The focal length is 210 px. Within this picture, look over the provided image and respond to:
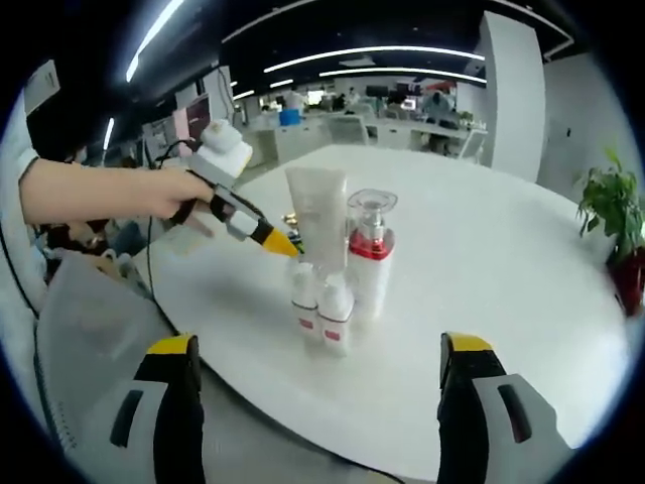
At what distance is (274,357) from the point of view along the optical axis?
23.0 cm

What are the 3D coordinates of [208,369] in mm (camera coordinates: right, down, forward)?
(-151, 172, 227)

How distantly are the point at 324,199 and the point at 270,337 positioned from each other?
18.6 centimetres

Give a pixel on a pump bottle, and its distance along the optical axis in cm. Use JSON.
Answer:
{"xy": [370, 252], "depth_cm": 18.1}

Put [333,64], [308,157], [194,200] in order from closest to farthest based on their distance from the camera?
1. [194,200]
2. [308,157]
3. [333,64]

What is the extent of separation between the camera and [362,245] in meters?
0.185

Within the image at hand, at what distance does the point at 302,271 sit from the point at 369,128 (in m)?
2.480

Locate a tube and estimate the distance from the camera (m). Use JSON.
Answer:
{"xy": [316, 217], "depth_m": 0.203}

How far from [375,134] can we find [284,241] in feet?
7.787

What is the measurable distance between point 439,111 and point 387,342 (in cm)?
425.2

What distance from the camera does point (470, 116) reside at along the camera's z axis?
330.4cm

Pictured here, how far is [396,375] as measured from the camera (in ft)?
0.635

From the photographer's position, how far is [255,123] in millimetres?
3253

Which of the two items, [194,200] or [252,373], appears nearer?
[252,373]

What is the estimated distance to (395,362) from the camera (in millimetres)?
207

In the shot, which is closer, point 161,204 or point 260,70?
point 161,204

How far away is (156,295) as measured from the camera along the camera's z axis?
325 mm

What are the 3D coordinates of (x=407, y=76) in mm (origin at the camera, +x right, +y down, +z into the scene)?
(2010, -3798, 3415)

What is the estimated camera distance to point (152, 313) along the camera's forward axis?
28.5 centimetres
